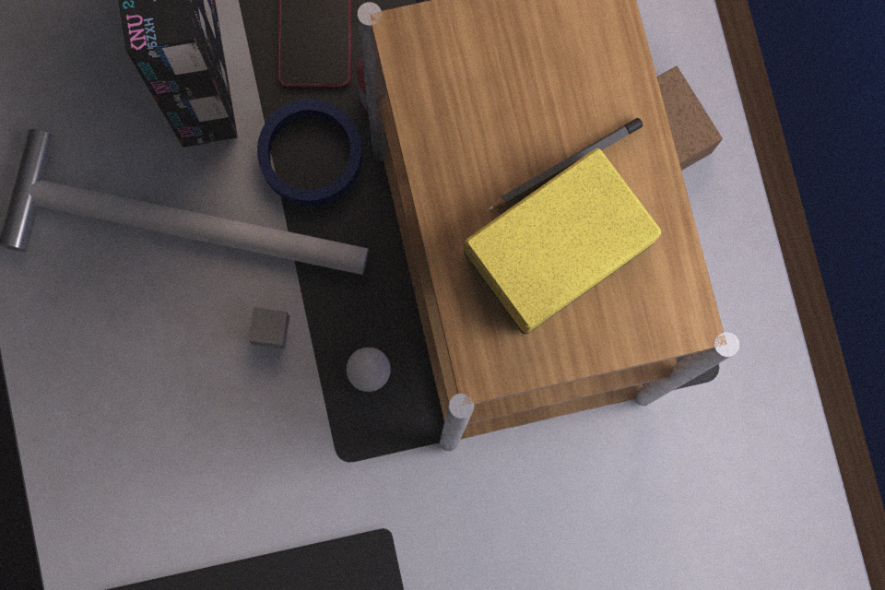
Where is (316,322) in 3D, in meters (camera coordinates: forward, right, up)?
(1.401, -0.116, -0.025)

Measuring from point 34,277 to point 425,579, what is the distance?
1.486 ft

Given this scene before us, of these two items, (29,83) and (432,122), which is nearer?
(432,122)

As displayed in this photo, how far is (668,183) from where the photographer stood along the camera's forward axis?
40.80 inches

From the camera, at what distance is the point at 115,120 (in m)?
1.428

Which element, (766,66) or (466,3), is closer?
(466,3)

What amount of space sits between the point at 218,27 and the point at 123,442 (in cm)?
39.3

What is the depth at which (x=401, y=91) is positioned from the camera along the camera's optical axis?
1.043 m

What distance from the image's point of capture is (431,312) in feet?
3.954

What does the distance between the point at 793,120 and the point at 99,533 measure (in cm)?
109.9

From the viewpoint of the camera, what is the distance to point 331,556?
135.6 centimetres

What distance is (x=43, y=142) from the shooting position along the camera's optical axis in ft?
4.587

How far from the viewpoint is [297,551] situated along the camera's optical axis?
53.39 inches

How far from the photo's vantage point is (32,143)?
1.396m

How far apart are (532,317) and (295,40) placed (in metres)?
0.553

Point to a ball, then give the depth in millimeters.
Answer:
(368, 369), 1355 millimeters

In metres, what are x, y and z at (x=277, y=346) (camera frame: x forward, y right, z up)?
(1.380, -0.149, -0.046)

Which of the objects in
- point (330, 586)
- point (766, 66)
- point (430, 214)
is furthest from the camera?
point (766, 66)
